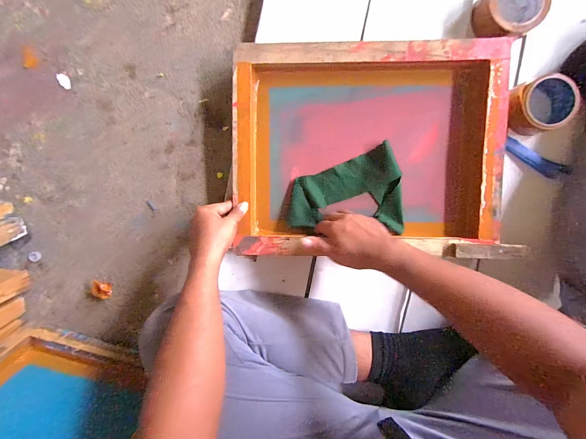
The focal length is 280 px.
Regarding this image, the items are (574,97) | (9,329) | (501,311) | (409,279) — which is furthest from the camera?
(9,329)

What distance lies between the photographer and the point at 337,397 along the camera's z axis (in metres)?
0.48

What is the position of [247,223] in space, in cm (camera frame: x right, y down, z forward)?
(-8.5, 0.7, 51.8)

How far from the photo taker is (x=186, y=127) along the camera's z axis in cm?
56.4

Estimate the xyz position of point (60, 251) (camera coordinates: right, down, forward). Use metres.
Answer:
(-0.502, 0.069, 0.601)

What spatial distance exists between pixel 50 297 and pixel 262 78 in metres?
0.63

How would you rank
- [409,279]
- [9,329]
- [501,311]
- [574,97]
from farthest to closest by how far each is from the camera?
1. [9,329]
2. [574,97]
3. [409,279]
4. [501,311]

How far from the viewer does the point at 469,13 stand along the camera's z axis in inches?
19.19

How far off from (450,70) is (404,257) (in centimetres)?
34.0

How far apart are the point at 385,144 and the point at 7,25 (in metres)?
0.77

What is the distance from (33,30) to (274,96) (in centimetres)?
49.7

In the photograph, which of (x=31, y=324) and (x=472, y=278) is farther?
(x=31, y=324)

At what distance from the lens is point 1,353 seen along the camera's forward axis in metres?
0.50

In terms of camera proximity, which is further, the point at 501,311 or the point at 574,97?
the point at 574,97

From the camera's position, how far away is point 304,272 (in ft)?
1.79

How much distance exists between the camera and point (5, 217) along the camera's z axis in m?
0.52

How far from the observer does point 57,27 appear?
543mm

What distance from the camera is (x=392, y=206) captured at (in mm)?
518

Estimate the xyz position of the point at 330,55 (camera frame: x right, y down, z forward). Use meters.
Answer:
(0.066, -0.286, 0.485)

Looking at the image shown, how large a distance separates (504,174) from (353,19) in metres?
0.39

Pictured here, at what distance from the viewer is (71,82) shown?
1.798 ft

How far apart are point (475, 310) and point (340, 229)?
206 millimetres

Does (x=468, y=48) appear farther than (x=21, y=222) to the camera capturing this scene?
No
